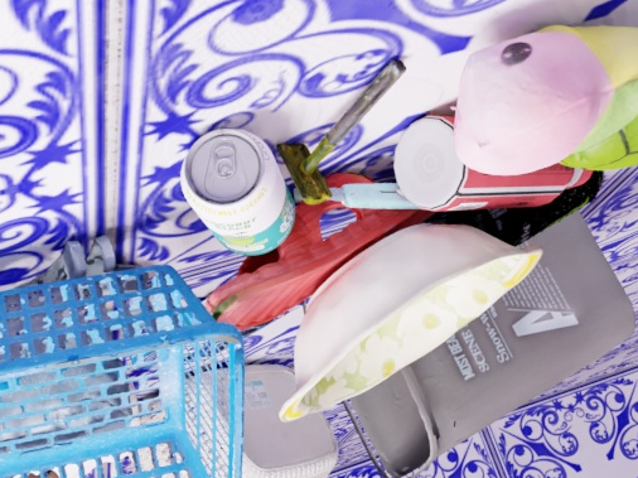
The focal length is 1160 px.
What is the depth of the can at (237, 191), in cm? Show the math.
Edge pixels: (238, 129), (238, 253)
Real size across the line of sight ≈ 7.3 cm
Size in the image = 253 − 129 = 124 px
Depth = focal length × real size ÷ size in the image = 1160 × 7.3 ÷ 124 = 68.3 cm
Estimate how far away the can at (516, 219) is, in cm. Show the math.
Edge pixels: (429, 221), (603, 175)
Real size across the line of sight ≈ 13.9 cm
Size in the image = √((603 − 429)² + (221 − 175)²) = 180 px
Depth = focal length × real size ÷ size in the image = 1160 × 13.9 ÷ 180 = 89.6 cm
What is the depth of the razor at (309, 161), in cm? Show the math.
Edge pixels: (281, 158), (405, 66)
Real size across the line of sight ≈ 9.1 cm
Size in the image = √((405 − 281)² + (158 − 66)²) = 154 px
Depth = focal length × real size ÷ size in the image = 1160 × 9.1 ÷ 154 = 68.5 cm
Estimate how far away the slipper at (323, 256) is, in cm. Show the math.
Edge pixels: (241, 330), (421, 210)
Real size across the line of sight ≈ 15.1 cm
Size in the image = √((421 − 241)² + (330 − 210)²) = 216 px
Depth = focal length × real size ÷ size in the image = 1160 × 15.1 ÷ 216 = 81.1 cm
